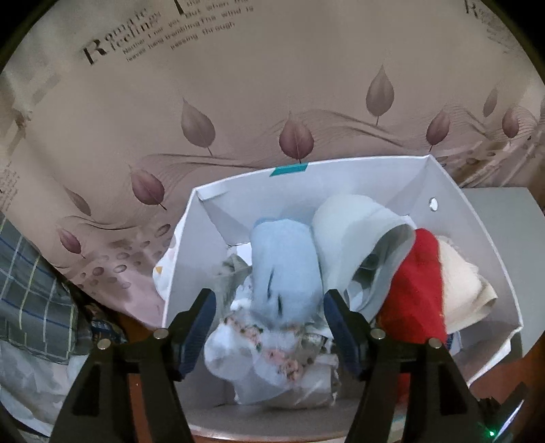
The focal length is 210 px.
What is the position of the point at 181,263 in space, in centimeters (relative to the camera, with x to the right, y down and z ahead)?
(-7.9, 2.6, 17.5)

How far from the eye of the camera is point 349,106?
268 mm

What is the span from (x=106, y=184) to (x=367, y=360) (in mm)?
442

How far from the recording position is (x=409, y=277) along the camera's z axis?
0.381 ft

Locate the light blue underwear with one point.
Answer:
(286, 269)

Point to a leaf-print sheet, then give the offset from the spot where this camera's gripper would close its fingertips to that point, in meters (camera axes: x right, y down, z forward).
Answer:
(238,102), offset (-0.046, -0.228, 0.131)

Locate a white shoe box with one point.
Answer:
(340, 177)

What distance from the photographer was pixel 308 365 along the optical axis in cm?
14.5

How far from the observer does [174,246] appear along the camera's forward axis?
1.284 feet

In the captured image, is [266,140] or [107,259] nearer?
[266,140]

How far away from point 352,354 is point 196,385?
14.3 cm

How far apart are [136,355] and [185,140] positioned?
12.93 inches

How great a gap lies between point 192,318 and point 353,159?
0.693 ft

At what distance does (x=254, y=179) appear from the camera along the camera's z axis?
22.4 centimetres

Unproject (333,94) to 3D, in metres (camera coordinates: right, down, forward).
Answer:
(0.096, -0.209, 0.254)

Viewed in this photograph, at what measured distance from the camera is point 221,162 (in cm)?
35.4

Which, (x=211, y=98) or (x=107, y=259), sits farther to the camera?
(x=107, y=259)

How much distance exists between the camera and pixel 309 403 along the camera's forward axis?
5.26 inches

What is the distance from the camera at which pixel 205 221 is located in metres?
0.243

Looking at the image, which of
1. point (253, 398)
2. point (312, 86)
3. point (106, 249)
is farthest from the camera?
point (106, 249)
